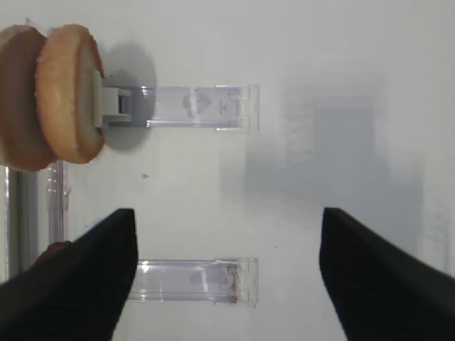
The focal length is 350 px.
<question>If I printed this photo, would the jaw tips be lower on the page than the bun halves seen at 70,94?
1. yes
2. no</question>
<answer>1. yes</answer>
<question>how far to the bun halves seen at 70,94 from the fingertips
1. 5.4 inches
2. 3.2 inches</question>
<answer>1. 5.4 inches</answer>
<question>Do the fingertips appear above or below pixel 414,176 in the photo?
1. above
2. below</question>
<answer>2. below</answer>
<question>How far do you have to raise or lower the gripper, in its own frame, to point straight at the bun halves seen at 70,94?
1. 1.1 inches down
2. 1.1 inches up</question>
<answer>2. 1.1 inches up</answer>
